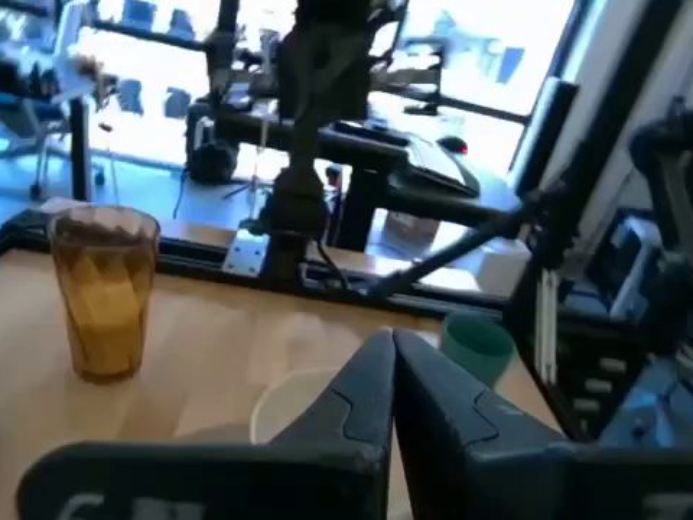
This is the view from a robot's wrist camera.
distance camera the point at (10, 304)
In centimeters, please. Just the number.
54.1
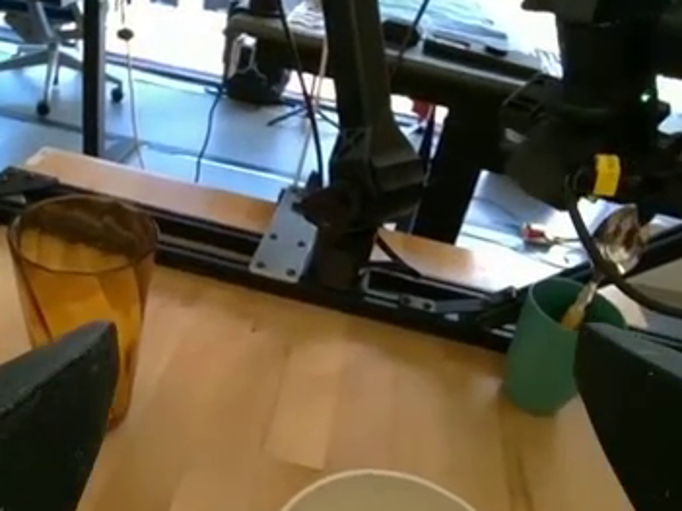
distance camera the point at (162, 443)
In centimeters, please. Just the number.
46.4
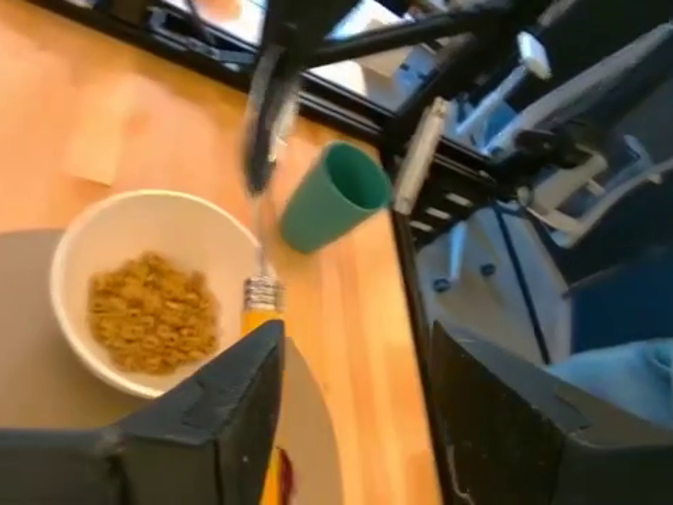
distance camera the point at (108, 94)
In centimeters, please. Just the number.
44.1
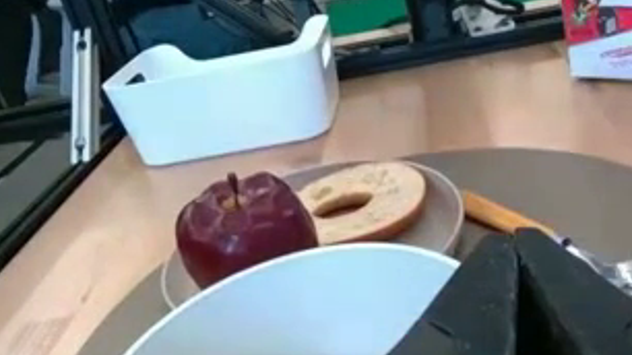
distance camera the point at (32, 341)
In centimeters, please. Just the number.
43.4
